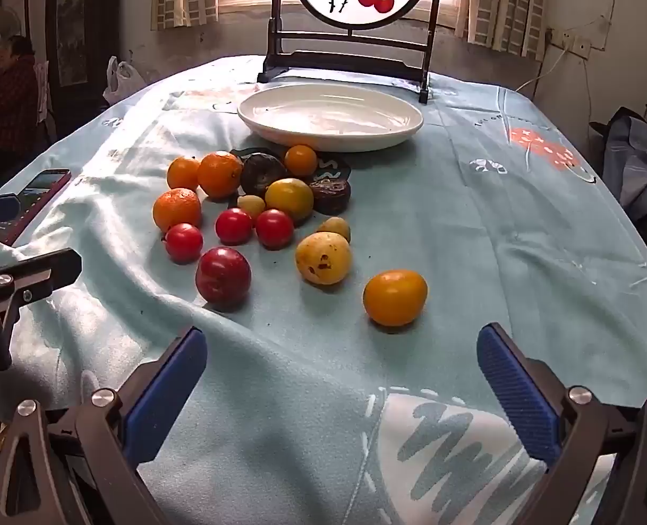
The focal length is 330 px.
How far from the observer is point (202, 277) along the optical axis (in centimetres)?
20.6

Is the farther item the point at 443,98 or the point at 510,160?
the point at 443,98

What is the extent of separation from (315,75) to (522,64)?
2.932 feet

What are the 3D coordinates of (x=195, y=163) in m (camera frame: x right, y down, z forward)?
(-0.132, -0.098, 0.304)

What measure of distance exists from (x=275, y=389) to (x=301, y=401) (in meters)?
0.014

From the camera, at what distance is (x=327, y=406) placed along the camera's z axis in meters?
0.145

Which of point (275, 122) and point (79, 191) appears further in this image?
point (275, 122)

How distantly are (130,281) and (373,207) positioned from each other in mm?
224

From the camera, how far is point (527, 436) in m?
0.068

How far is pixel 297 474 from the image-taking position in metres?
0.126

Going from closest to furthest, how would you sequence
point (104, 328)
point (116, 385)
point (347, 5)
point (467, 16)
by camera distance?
point (116, 385)
point (104, 328)
point (347, 5)
point (467, 16)

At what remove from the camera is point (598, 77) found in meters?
0.824

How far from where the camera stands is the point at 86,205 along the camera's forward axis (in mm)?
286

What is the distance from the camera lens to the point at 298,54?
619 millimetres

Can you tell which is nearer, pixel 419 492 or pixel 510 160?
pixel 419 492

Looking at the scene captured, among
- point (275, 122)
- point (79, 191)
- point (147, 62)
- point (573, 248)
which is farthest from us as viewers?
point (147, 62)

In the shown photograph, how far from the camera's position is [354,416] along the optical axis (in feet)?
0.467

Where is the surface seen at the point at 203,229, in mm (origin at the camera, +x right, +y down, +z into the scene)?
(-109, -29, 280)

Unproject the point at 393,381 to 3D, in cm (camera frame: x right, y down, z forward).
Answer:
(4.1, 7.1, 18.2)

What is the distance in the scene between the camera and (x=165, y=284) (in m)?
0.231

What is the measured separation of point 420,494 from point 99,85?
6.180ft

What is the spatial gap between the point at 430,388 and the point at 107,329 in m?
0.205

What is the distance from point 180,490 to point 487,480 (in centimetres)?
15.0
